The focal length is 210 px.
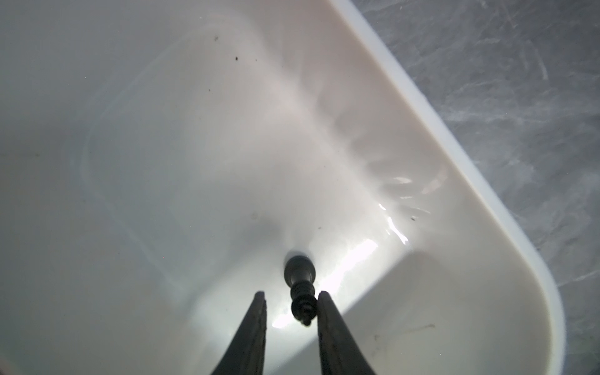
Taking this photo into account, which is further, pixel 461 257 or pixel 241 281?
pixel 241 281

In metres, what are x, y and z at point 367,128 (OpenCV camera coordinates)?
(0.037, -0.025, 0.104)

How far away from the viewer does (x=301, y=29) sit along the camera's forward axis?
91mm

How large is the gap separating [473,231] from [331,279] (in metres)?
0.081

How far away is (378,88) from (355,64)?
1.2cm

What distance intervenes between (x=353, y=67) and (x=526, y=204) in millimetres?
155

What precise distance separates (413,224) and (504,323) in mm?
53

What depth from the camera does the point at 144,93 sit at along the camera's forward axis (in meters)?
0.127

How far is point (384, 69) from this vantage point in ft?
0.223

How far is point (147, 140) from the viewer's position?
129 millimetres

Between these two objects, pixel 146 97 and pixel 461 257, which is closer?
pixel 461 257

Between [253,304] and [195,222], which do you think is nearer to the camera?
[253,304]

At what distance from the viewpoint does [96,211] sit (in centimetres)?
12.5

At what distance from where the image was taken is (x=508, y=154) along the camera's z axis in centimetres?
13.8

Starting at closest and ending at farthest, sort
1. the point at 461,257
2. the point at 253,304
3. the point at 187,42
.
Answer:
the point at 253,304, the point at 461,257, the point at 187,42

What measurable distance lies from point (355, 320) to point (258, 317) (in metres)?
0.090

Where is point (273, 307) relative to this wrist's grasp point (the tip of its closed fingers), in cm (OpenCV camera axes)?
(-1.2, 2.4, 4.3)

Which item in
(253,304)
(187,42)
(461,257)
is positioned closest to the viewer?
(253,304)

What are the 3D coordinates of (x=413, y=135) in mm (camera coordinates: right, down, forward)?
(45, -17, 78)

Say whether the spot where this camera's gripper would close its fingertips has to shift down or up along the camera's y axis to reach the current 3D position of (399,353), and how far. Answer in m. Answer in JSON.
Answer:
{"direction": "down", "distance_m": 0.043}

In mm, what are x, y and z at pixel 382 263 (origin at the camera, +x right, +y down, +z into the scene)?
(59, 48, 137)

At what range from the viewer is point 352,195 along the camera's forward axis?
0.440ft

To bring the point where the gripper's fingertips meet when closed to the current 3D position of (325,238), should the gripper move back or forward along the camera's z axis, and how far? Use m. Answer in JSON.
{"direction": "forward", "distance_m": 0.041}

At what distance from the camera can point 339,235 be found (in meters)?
0.135

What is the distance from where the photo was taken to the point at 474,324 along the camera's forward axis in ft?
0.332

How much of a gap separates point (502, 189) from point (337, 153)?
0.371 feet

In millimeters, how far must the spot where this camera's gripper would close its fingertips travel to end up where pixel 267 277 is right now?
45
